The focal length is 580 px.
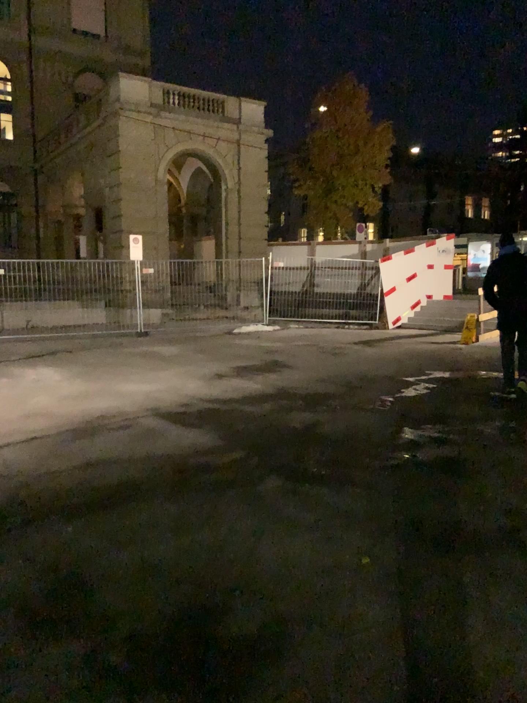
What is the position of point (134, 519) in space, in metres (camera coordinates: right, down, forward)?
(-0.75, 1.03, 3.45)

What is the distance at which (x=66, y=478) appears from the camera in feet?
13.7

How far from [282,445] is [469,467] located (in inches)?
57.5

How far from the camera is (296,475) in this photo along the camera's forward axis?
4129mm

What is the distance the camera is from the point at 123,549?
3062 millimetres

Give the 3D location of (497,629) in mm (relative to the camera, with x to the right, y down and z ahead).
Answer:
(927, 1127, 2312)

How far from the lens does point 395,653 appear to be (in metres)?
2.19

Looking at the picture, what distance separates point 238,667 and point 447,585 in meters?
1.05

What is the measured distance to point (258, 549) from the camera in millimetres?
3020

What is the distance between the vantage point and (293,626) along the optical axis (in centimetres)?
237

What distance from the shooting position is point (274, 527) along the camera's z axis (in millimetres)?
3281

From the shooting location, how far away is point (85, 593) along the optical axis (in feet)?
8.66

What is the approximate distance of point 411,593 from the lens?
258 cm

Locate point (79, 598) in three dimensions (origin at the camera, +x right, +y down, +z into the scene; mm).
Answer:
(-811, 1130, 2594)

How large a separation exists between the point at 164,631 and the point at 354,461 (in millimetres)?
2313
